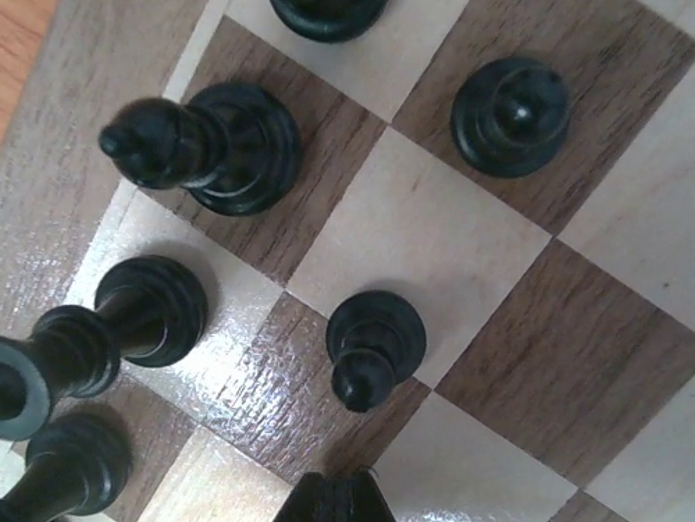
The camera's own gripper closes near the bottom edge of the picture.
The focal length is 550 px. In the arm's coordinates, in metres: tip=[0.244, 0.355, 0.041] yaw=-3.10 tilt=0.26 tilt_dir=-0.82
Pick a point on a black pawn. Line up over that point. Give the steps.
Black pawn: at (375, 330)
Where the gripper would land: (342, 494)
Offset right in the picture ~ 0.006 m
Offset up in the picture ~ 0.034 m
Picture right, in the arm's axes = (cos(yaw), sin(yaw)) = (cos(-3.10), sin(-3.10)) = (-0.999, -0.042)
Picture up, in the arm's axes = (-sin(yaw), cos(yaw)) = (0.042, -0.999)
Move = offset right * picture right + offset up * picture up = 0.006 * (-0.999, -0.042) + 0.034 * (0.042, -0.999) = (-0.005, -0.034) m
New position = tip + move = (0.244, 0.355) + (-0.005, -0.034) = (0.239, 0.321) m
Length of the move = sqrt((-0.005)**2 + (-0.034)**2) = 0.034 m
Lined up before moving (within 0.02 m)? 0.034 >= 0.02, so no
